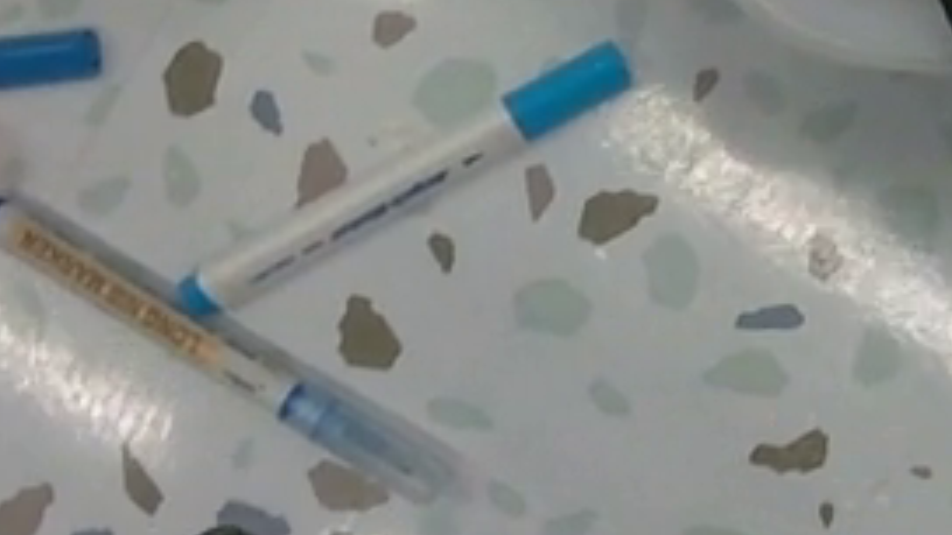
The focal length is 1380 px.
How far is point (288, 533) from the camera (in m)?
0.349
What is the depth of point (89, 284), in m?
0.336
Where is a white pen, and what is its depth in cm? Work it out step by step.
Location: (575, 89)
Endpoints: (184, 306), (624, 61)
Span in the image = √((624 − 184)² + (306 − 61)²) = 504 px
Real span ≈ 12.3 cm
Distance from the camera = focal length × real span / span in the image = 1380 × 12.3 / 504 = 33.7 cm
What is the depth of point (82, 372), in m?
0.348
